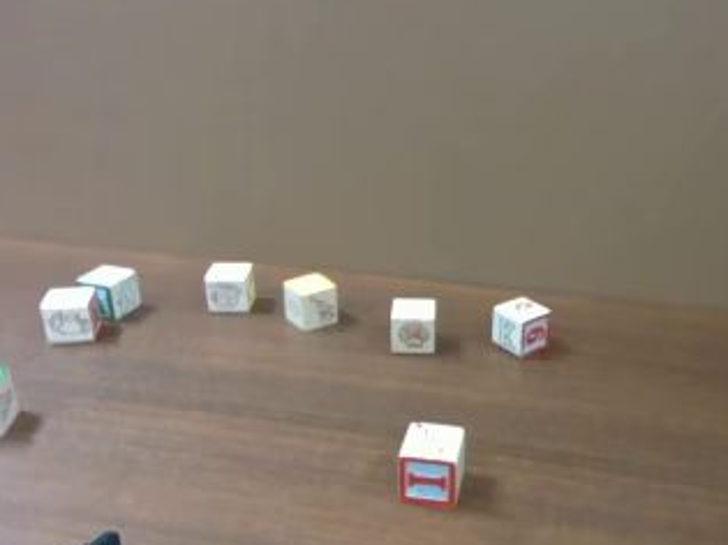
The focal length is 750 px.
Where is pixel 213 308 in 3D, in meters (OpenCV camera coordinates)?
(-0.110, 0.028, 0.597)

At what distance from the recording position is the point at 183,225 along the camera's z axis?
2.310 ft

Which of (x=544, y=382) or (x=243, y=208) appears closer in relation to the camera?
(x=544, y=382)

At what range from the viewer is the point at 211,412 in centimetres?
46.9

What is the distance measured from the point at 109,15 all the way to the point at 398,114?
0.25 m

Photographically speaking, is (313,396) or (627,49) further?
(627,49)

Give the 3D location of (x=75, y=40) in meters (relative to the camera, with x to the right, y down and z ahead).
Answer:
(-0.231, -0.189, 0.668)

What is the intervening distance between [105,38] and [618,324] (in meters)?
0.47

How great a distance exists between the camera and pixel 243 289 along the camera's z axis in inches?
23.11

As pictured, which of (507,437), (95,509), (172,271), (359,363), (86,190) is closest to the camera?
(95,509)

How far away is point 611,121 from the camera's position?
1.815 feet

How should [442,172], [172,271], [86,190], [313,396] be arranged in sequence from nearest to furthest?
1. [313,396]
2. [442,172]
3. [172,271]
4. [86,190]

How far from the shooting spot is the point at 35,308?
0.61m

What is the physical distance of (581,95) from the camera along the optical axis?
0.55 m

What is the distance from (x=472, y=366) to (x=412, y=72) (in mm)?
235

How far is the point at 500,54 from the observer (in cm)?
56.2

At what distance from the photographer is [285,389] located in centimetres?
49.0

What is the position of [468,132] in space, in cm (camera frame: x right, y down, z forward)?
(8.4, -11.0, 59.3)

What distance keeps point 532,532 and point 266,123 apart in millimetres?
413

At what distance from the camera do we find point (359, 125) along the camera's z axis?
61.8 centimetres

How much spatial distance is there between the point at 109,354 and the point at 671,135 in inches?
17.04

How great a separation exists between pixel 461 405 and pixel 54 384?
0.26 m

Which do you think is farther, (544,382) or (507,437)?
(544,382)
